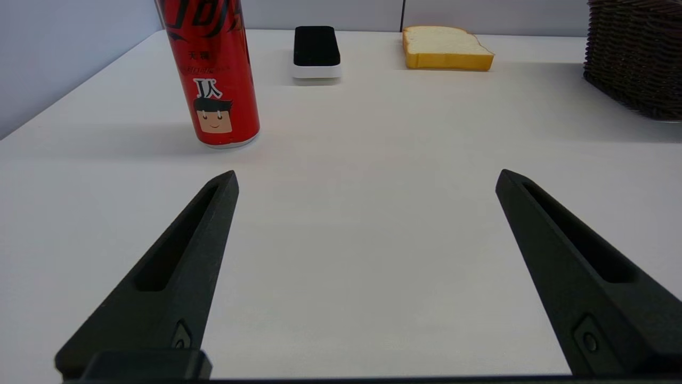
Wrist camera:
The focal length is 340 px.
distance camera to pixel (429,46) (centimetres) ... 48.7
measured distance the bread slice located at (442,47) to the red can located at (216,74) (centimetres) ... 33.6
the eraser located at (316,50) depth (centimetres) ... 47.1
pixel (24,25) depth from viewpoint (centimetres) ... 35.0
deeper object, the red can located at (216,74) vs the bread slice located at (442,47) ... bread slice
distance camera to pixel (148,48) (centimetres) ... 52.0
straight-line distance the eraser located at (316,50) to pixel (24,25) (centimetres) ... 31.3
